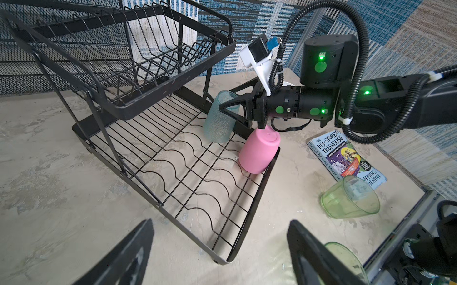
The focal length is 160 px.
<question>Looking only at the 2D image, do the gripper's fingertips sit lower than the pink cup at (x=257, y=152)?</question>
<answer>Yes.</answer>
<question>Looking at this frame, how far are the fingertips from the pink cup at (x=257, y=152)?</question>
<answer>27.6 centimetres.</answer>
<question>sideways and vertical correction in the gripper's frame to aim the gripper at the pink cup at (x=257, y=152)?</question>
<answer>Right: 8.3 centimetres and down: 10.1 centimetres.</answer>
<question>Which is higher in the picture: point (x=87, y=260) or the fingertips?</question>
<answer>The fingertips.</answer>
